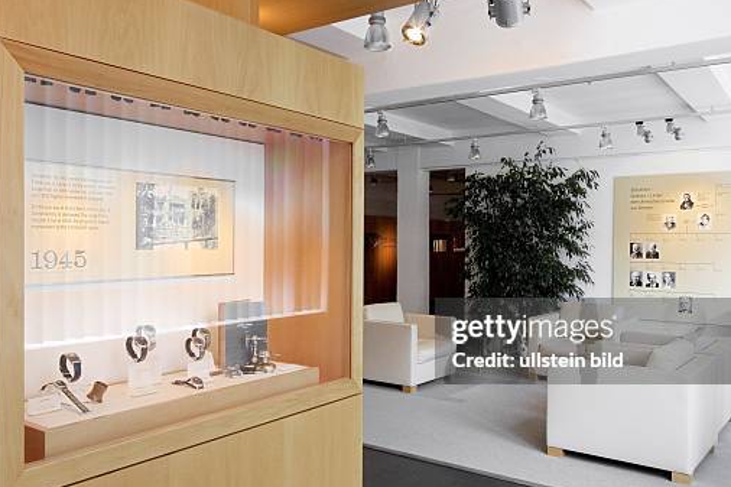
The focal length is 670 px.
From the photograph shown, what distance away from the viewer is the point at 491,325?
28.5 ft

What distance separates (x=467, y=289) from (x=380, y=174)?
8.71 ft

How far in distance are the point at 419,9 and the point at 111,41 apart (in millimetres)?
2236

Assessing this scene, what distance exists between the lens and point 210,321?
169cm

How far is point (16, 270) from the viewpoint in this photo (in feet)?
3.87

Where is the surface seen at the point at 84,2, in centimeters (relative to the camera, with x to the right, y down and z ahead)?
(-54, -46, 126)

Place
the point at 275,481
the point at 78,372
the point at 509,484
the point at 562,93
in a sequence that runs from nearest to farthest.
the point at 78,372
the point at 275,481
the point at 509,484
the point at 562,93

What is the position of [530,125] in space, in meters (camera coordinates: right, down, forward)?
(1.93, -1.38, 7.81)

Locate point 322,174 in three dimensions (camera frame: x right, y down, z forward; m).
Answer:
(-0.13, -0.20, 1.96)

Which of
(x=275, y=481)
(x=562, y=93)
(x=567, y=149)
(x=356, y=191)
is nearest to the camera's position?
(x=275, y=481)

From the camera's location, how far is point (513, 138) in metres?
9.05

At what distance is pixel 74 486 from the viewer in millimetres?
1267

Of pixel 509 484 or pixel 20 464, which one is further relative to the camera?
pixel 509 484

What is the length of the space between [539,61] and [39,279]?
3.79m

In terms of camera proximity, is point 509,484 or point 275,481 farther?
point 509,484

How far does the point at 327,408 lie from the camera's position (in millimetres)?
1860

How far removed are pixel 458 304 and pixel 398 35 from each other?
545 cm

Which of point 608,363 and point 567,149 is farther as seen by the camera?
point 567,149

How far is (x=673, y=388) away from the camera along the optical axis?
413cm

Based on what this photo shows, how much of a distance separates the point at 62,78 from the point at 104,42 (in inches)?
4.3

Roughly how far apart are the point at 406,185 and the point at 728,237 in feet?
14.0

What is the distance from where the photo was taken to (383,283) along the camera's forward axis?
42.0 feet

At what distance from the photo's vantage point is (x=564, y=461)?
4491mm
